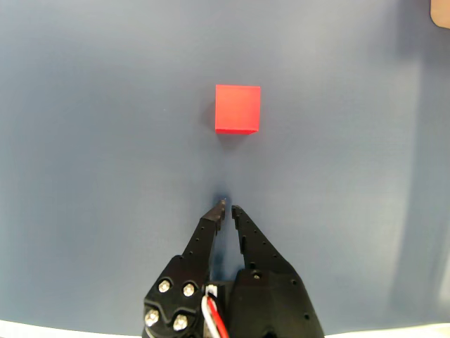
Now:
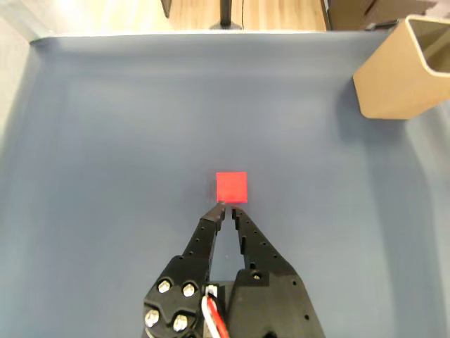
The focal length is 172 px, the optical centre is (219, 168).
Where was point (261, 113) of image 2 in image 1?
out of view
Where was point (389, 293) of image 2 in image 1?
[400, 210]
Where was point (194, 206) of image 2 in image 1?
[178, 99]
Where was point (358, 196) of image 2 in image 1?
[402, 97]
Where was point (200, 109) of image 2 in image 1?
out of view
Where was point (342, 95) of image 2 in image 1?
out of view
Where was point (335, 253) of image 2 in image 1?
[352, 165]
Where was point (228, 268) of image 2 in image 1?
[221, 177]
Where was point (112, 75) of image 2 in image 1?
out of view
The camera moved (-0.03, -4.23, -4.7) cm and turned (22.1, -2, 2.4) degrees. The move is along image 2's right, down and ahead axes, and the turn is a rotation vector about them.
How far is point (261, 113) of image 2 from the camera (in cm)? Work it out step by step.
In image 1: out of view, so can't triangulate
Estimated depth ~ 23.0 cm
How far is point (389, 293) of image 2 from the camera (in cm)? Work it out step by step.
In image 1: (400, 210)
Lens distortion: small
Without the rotation = (400, 210) rotated by (-22.1, 2, -2.4) degrees = (454, 286)
Disparity in x = 454 - 389 = 65 px
Pixels from centre = 454 - 219 = 235 px
Depth = (focal length * move right - pixels from centre * move ahead) / disparity = (172 * (-0.03) - 235 * (-4.7)) / 65 = (-5.16 - (-1104.5)) / 65 = 1099.34 / 65 = 16.9 cm
